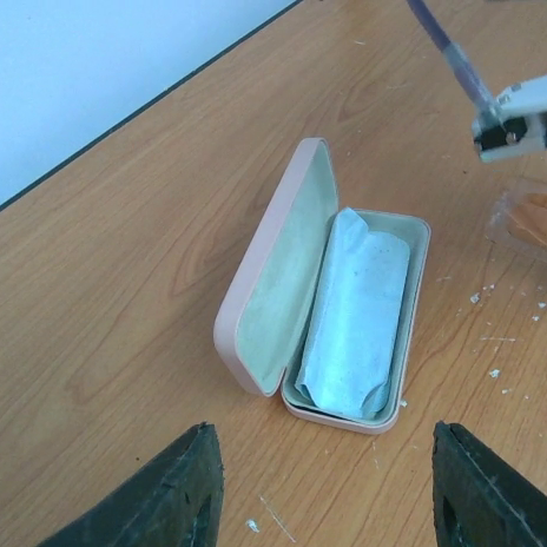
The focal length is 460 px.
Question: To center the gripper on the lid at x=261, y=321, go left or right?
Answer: Left, no doubt.

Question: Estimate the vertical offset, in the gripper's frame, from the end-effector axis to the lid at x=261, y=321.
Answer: Shift 2 inches down.

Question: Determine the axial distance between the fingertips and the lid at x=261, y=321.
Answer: 5 inches in the pointing direction.

